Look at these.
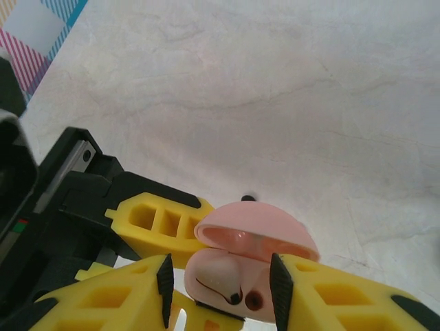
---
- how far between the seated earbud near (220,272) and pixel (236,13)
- About 369 mm apart.
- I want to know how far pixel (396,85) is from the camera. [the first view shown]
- Around 259 mm.
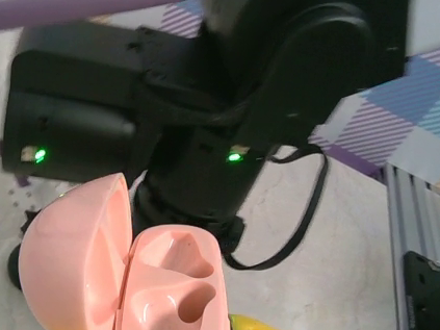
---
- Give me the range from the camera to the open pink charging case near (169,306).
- Maybe 76 mm.
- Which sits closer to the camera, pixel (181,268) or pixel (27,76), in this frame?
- Pixel (181,268) is nearer the lens.
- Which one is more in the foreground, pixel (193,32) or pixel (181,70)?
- Pixel (181,70).
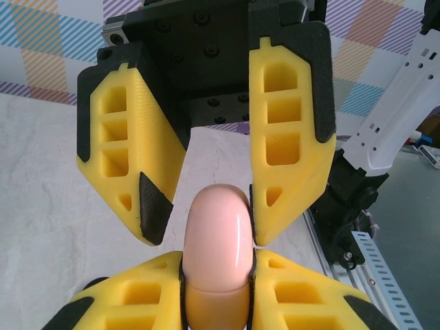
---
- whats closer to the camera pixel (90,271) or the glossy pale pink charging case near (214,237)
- Looks like the glossy pale pink charging case near (214,237).
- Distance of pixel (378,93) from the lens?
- 714 mm or so.
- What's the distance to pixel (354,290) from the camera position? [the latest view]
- About 64 mm.
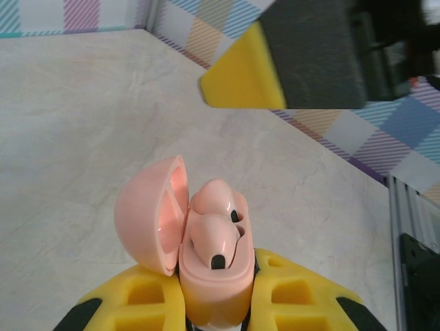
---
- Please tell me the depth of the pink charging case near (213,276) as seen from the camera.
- Roughly 63 mm from the viewpoint.
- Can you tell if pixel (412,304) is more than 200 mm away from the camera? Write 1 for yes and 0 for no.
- 1
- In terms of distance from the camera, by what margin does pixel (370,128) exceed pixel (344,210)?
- About 160 mm further away.
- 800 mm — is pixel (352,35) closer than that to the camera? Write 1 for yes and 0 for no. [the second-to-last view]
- 1
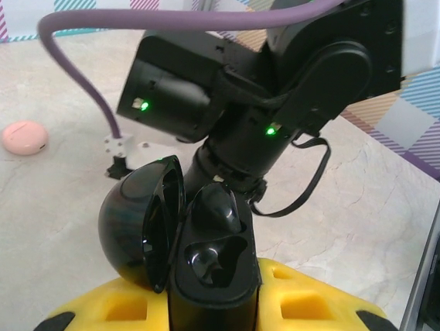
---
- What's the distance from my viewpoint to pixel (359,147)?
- It's roughly 609 mm from the lens.
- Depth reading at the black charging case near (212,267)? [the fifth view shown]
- The depth is 73 mm.
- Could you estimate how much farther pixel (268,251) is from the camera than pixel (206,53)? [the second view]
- Depth difference is 247 mm.
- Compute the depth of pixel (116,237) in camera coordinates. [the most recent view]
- I'd estimate 63 mm.
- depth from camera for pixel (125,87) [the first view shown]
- It's about 425 mm away.
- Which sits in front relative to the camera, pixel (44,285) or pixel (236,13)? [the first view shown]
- Pixel (44,285) is in front.
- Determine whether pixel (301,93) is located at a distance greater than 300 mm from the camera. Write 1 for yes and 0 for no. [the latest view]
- 0
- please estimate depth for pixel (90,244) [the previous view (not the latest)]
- Depth: 255 mm.
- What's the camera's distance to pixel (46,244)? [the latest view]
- The depth is 297 mm.
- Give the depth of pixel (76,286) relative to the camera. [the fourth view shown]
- It's roughly 226 mm from the lens.
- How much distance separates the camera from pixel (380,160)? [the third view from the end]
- 394 mm.
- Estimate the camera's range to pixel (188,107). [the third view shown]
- Its depth is about 146 mm.
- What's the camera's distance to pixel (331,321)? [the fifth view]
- Depth: 58 mm.
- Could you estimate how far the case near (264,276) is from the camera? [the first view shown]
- Estimated at 103 mm.
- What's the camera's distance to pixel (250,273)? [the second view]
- It's about 404 mm away.
